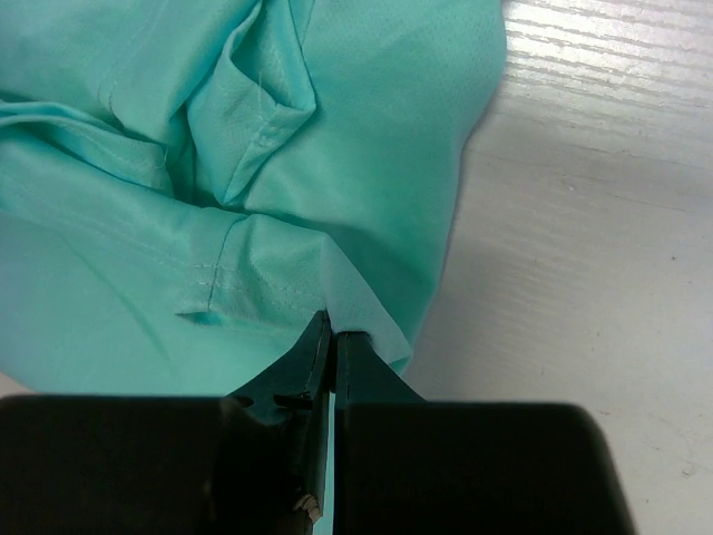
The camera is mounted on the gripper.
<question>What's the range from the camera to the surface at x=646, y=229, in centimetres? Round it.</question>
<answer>15</answer>
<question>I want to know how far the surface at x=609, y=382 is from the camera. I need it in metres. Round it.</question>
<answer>0.17</answer>
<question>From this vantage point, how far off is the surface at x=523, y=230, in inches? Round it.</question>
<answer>6</answer>
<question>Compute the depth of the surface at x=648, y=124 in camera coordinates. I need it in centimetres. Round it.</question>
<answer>14</answer>
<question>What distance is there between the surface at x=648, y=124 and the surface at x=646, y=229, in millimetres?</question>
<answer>34</answer>
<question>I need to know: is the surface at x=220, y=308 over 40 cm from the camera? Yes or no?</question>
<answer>No</answer>
